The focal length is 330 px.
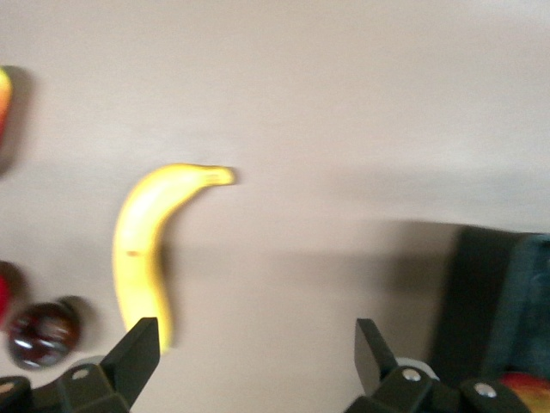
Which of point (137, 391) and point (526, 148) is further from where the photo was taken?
point (526, 148)

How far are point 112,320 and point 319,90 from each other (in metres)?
0.307

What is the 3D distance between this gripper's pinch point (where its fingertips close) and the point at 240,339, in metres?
0.186

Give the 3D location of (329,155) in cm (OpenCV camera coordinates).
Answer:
(4.9, -5.1, 31.3)

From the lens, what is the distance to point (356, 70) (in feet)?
0.997

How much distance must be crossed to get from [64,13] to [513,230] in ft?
1.541

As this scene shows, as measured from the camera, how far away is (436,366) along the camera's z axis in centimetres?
31.4

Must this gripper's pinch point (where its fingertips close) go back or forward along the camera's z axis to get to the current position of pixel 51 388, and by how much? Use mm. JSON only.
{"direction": "back", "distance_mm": 60}

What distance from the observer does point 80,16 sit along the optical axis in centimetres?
30.9

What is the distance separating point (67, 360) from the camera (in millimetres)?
346

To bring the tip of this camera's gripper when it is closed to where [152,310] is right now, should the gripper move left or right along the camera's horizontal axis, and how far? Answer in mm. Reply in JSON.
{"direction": "left", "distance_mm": 105}

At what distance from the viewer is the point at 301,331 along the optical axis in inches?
13.06

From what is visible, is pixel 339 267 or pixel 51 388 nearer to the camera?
pixel 51 388

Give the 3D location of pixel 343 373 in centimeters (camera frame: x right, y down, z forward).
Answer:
(6.6, 16.5, 33.4)

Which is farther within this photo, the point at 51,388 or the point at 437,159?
the point at 437,159

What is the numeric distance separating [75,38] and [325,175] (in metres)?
0.269

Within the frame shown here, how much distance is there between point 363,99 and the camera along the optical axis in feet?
1.004

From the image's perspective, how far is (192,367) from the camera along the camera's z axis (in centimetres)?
34.1

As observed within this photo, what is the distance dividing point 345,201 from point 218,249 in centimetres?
13.1

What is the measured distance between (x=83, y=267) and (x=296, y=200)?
22.5cm

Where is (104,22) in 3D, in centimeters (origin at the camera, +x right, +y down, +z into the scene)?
(-16.2, -17.5, 30.9)

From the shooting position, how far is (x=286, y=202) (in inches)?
12.56

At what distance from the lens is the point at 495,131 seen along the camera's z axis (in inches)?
11.95

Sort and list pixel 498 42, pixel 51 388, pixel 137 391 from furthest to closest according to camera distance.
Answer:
pixel 498 42 → pixel 137 391 → pixel 51 388

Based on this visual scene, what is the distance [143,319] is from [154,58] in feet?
0.849

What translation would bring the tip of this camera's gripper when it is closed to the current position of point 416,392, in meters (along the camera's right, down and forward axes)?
(0.051, -0.009, -0.068)

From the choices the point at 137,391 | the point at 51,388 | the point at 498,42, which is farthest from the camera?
the point at 498,42
